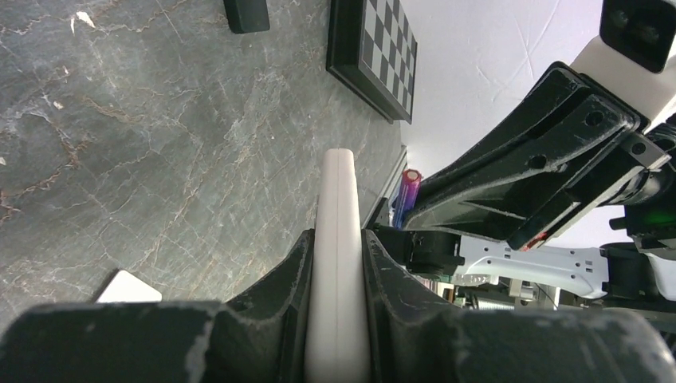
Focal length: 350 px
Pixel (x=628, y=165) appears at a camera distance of 17.6cm.
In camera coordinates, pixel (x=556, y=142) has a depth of 18.1cm.
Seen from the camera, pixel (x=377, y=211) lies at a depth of 62.2cm.
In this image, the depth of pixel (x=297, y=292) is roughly 8.4cm.
